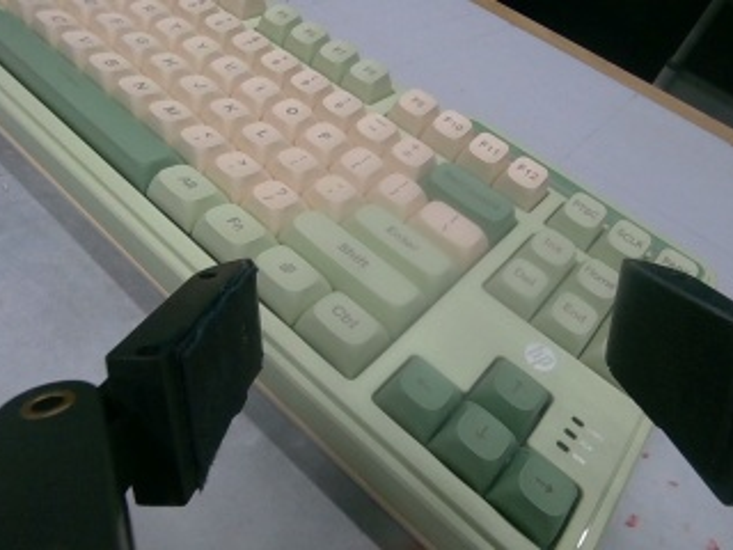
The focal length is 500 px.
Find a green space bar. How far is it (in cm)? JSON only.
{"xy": [124, 143], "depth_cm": 16.7}
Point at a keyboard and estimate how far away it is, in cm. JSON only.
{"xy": [230, 136], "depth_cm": 18.7}
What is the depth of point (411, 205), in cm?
17.9
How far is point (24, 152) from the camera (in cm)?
18.4
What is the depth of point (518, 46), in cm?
39.4
